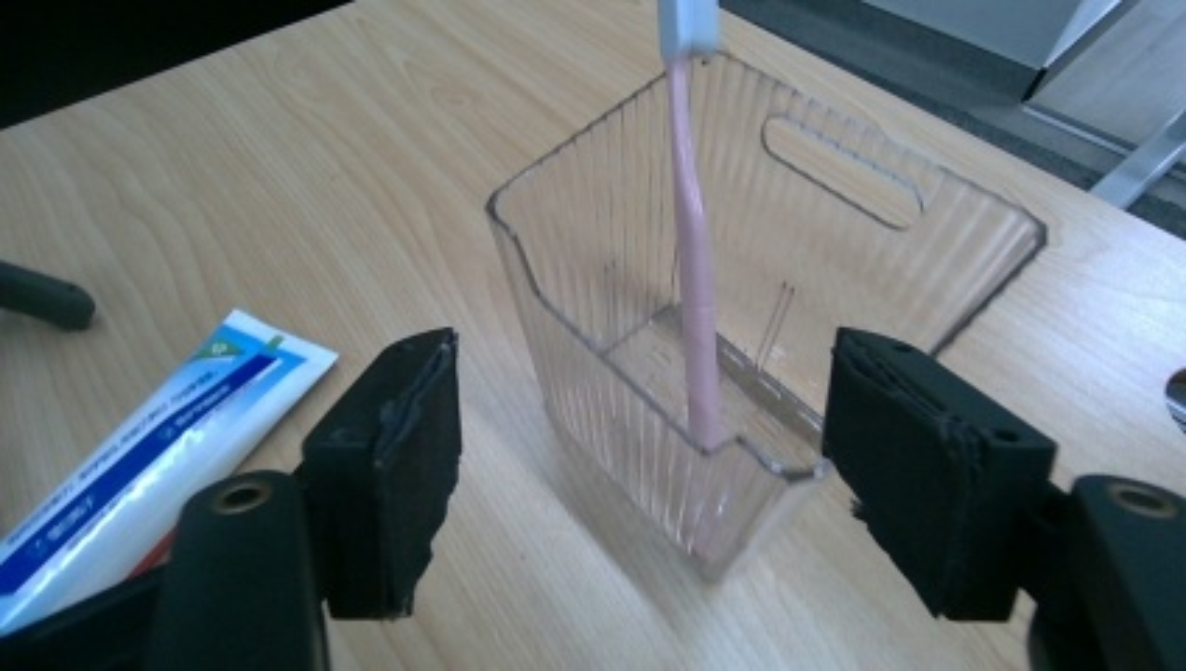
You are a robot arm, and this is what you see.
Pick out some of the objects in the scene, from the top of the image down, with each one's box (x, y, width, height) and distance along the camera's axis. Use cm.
1. clear plastic container: [487, 56, 556, 523]; 18.9 cm
2. toothpaste tube: [0, 310, 336, 325]; 20.4 cm

